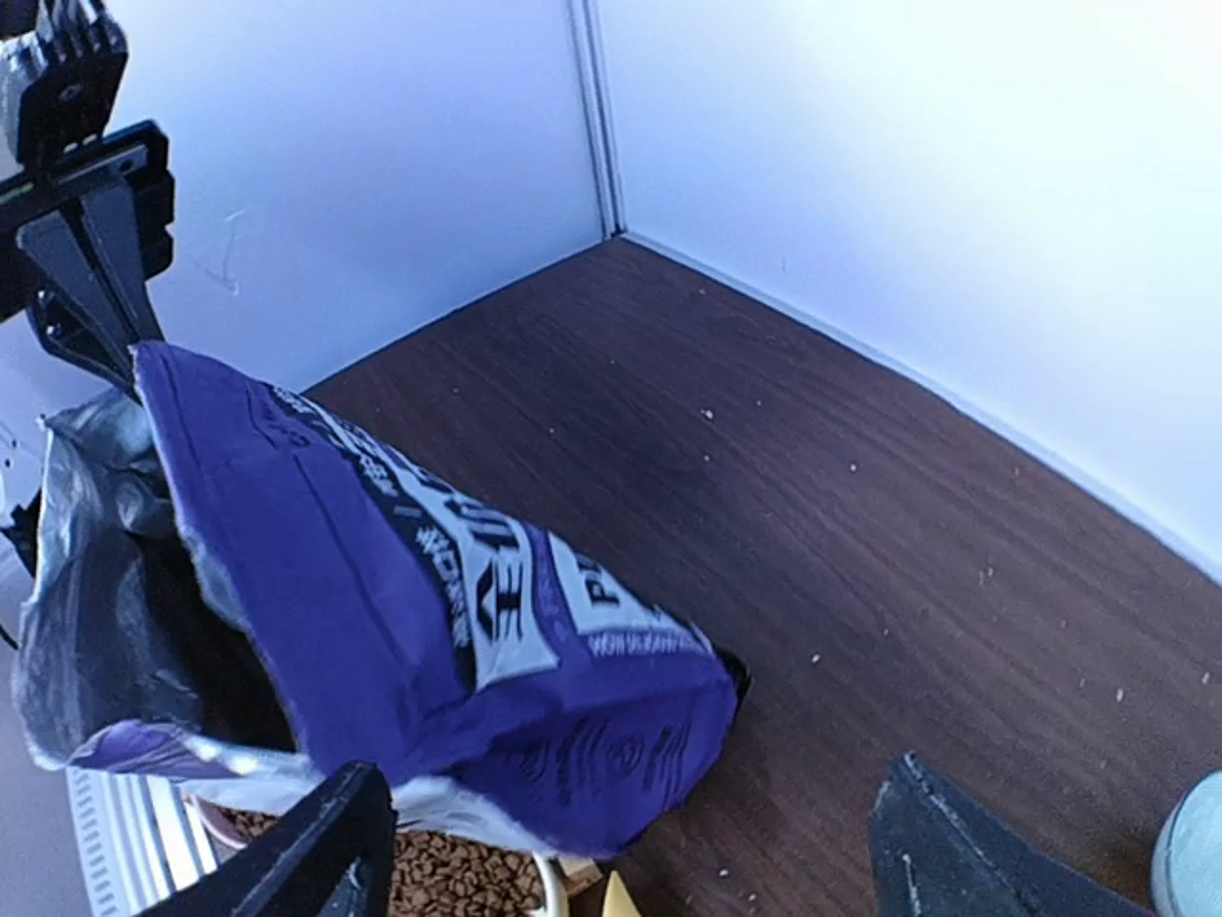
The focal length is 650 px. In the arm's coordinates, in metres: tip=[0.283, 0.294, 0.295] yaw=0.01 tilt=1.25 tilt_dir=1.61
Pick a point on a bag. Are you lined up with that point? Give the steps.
Bag: pixel (421, 593)
Going straight down, the gripper lands: below the picture
Offset right in the picture ≈ -0.059 m
Offset up in the picture ≈ 0.069 m
Picture right, in the arm's axes = (cos(yaw), sin(yaw)) = (cos(0.01), sin(0.01)) = (1.000, 0.010)
Picture up, in the arm's axes = (-sin(yaw), cos(yaw)) = (-0.010, 1.000)
Move = offset right · picture right + offset up · picture up = -0.059 · (1.000, 0.010) + 0.069 · (-0.010, 1.000) = (-0.060, 0.068) m
New position = tip + move = (0.283, 0.294) + (-0.060, 0.068) = (0.223, 0.362) m
Distance to move = √((-0.060)² + 0.068²) = 0.091 m
Lined up (within 0.02 m)? 0.091 ≥ 0.02, so no
